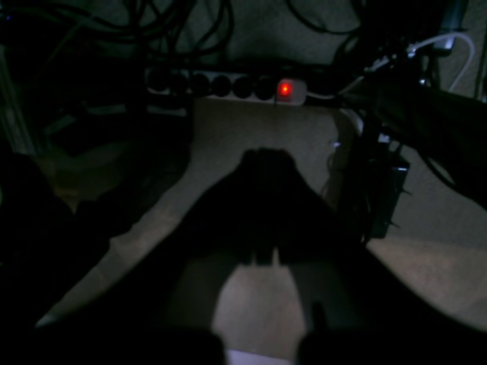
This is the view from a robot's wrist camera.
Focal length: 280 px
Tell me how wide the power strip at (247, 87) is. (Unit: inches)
Around 2.0 inches
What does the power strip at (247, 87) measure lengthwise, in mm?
Around 311 millimetres
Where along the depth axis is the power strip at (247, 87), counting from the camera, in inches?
Around 20.8 inches
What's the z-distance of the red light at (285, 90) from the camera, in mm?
Around 519 millimetres
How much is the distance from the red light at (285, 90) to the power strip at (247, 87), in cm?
Around 7.4 centimetres
